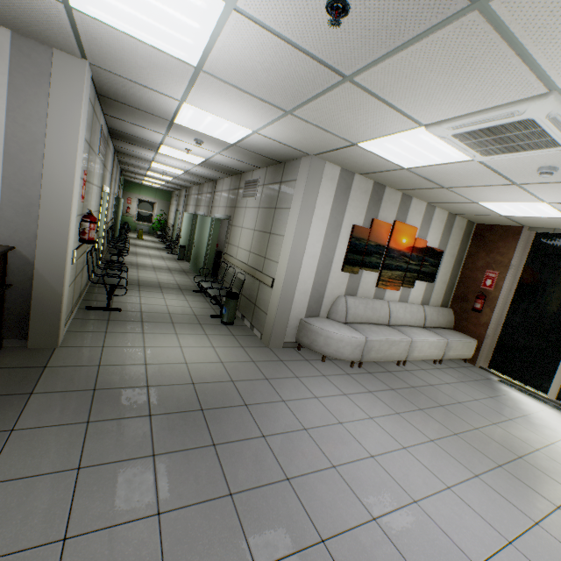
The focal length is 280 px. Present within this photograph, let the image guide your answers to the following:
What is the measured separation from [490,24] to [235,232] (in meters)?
6.16

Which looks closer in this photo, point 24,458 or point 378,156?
point 24,458

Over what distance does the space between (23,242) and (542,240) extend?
8.86 meters

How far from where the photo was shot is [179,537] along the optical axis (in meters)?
1.74

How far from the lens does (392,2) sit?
151cm

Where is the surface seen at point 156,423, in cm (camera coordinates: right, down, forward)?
(-116, 134, 262)

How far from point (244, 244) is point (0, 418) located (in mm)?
4943

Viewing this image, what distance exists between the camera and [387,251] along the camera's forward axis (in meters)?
5.66

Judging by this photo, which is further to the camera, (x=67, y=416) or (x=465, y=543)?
(x=67, y=416)

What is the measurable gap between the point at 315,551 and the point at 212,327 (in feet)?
12.8

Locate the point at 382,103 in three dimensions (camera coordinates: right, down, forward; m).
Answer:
(0.92, -1.59, 2.53)

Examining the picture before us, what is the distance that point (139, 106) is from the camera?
399 cm

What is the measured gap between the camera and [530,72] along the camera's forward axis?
5.84ft

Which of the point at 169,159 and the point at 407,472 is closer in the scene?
the point at 407,472

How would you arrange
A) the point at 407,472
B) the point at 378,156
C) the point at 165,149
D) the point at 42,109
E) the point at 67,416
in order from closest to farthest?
1. the point at 67,416
2. the point at 407,472
3. the point at 42,109
4. the point at 378,156
5. the point at 165,149

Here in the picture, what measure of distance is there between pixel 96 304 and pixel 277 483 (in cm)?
458

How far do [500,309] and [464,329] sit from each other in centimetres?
89

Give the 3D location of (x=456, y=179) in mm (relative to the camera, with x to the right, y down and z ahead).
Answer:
(2545, -1466, 4062)

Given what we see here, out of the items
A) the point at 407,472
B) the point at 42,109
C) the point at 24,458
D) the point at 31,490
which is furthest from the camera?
the point at 42,109

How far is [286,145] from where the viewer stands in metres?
4.27

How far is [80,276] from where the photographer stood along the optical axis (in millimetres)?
4719

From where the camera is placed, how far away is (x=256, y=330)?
17.9 ft

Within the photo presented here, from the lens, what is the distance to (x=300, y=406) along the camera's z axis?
3.41 metres
